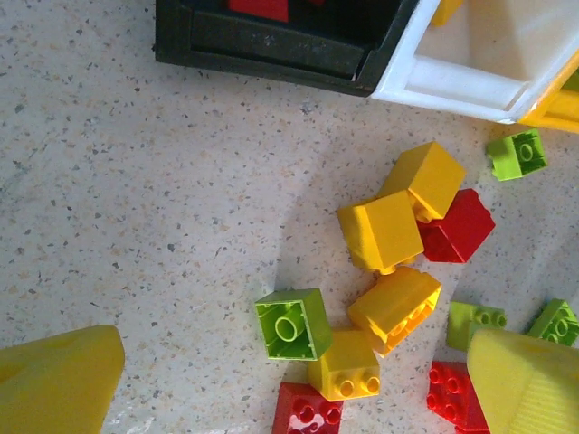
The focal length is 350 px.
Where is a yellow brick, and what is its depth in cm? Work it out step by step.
Pixel: (403, 298)
Opposite edges: (366, 332), (428, 274)
Span in the image = √((428 - 366)² + (332 - 274)²) = 85 px
Physical span ≈ 5.0 cm
Distance from the camera = focal length · physical span / span in the image = 350 · 5.0 / 85 = 20.6 cm
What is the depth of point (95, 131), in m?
0.177
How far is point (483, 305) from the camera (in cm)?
26.3
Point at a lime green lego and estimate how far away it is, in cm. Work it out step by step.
Pixel: (296, 330)
Opposite edges: (263, 334), (327, 317)
Span in the image = √((327 - 263)² + (334 - 317)²) = 66 px
Physical span ≈ 3.6 cm
Distance from the camera = focal length · physical span / span in the image = 350 · 3.6 / 66 = 19.1 cm
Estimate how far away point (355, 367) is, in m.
0.187
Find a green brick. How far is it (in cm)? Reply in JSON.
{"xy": [555, 325], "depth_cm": 27.1}
